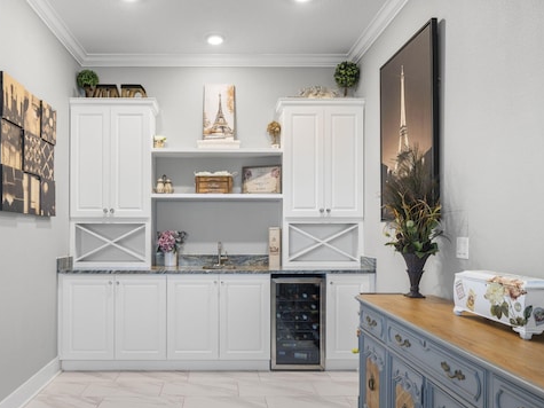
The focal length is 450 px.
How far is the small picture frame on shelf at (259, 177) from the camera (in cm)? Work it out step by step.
Edge pixels: (241, 179), (281, 179)
Physical span ~ 38.8 cm
Span in the image = 281 - 241 = 40 px
Distance = focal length * physical span / span in the image = 450 * 38.8 / 40 = 436.5 cm
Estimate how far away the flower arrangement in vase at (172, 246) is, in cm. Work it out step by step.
Edge pixels: (172, 230), (172, 267)
Physical span ~ 35.9 cm
Span in the image = 267 - 230 = 37 px
Distance = focal length * physical span / span in the image = 450 * 35.9 / 37 = 436.6 cm
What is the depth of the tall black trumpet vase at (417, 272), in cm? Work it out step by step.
Edge pixels: (416, 253), (411, 298)
Physical span ~ 25.1 cm
Span in the image = sqrt((416 - 411)**2 + (298 - 253)**2) = 45 px
Distance = focal length * physical span / span in the image = 450 * 25.1 / 45 = 251.0 cm
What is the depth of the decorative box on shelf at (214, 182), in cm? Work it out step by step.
Edge pixels: (194, 181), (233, 181)
Physical span ~ 36.3 cm
Span in the image = 233 - 194 = 39 px
Distance = focal length * physical span / span in the image = 450 * 36.3 / 39 = 418.8 cm
